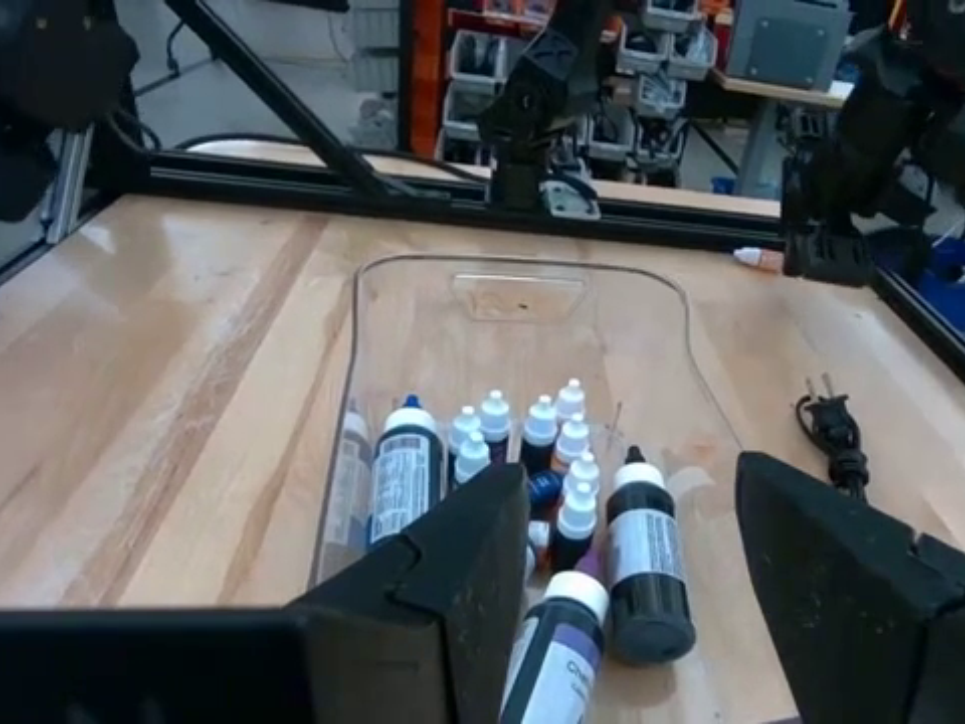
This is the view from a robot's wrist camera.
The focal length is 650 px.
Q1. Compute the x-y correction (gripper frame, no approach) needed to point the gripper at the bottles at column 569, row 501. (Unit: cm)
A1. Move the gripper 1.1 centimeters left and 10.1 centimeters down.

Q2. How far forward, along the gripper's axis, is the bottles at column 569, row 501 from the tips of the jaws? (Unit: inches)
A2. Around 6.1 inches forward.

